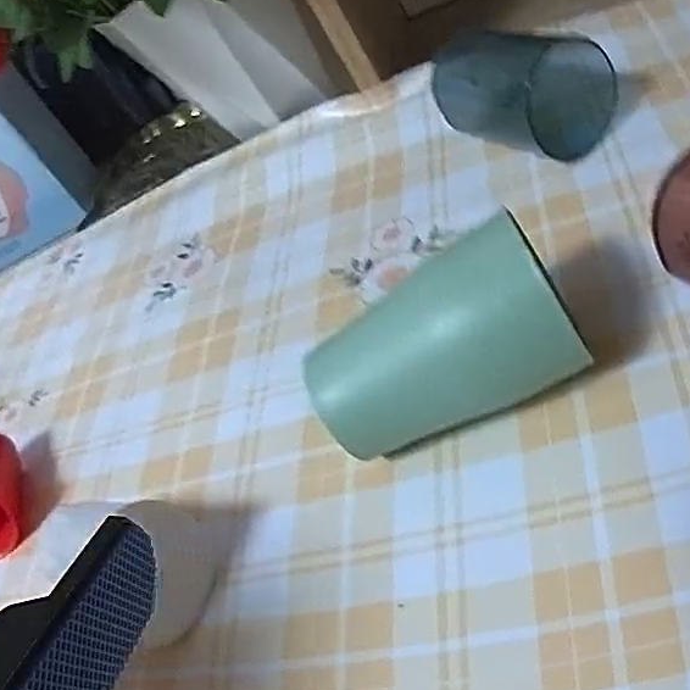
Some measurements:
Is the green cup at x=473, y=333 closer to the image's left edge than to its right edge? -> no
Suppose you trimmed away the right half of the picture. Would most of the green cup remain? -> no
